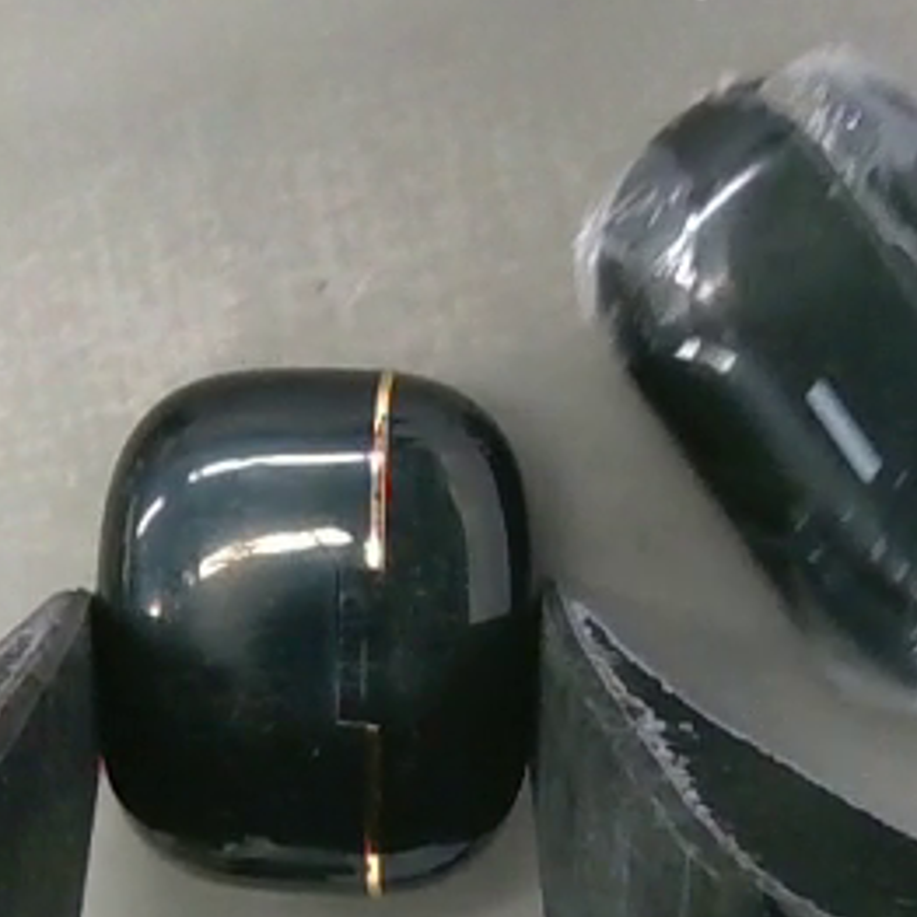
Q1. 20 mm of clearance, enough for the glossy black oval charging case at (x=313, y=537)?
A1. No.

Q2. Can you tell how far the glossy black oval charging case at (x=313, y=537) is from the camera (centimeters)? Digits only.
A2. 13.2

